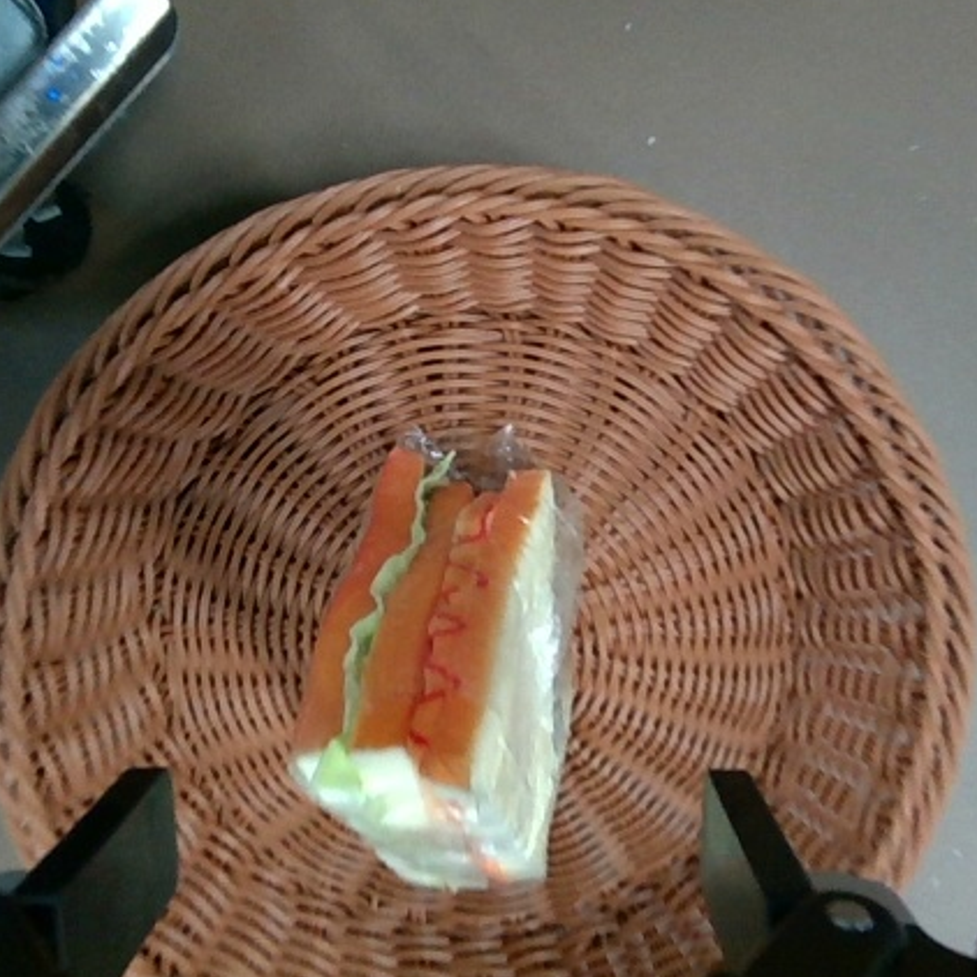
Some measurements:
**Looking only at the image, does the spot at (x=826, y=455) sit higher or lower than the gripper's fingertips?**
Higher.

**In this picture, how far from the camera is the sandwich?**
202 millimetres.

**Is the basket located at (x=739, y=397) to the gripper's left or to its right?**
Right.

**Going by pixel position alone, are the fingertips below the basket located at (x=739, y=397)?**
Yes.

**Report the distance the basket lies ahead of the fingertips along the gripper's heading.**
132 millimetres.

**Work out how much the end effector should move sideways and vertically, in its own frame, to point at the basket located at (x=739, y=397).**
Right by 84 millimetres / up by 64 millimetres.

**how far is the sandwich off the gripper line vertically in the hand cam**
Up by 9 millimetres.

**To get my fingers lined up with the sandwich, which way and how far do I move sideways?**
Left by 4 millimetres.

